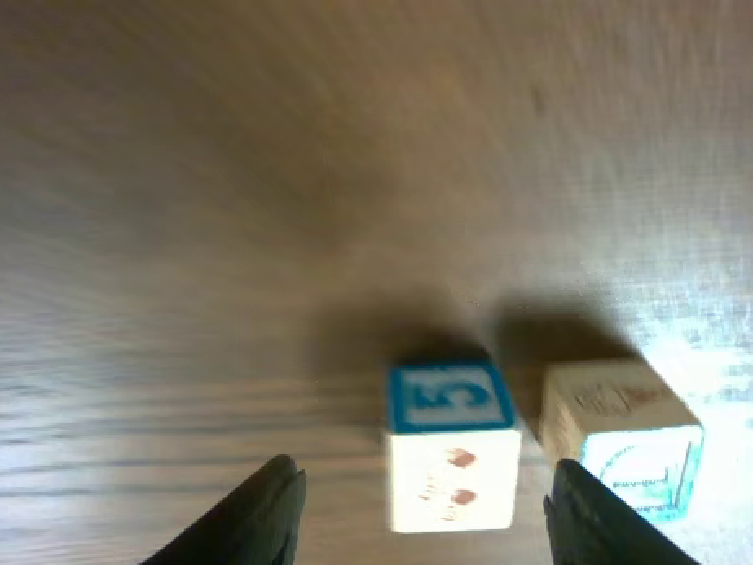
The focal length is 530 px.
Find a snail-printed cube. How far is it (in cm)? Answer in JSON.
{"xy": [453, 437], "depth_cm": 11.5}
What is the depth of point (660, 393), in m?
0.135
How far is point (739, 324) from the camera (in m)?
0.146
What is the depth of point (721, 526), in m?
0.178
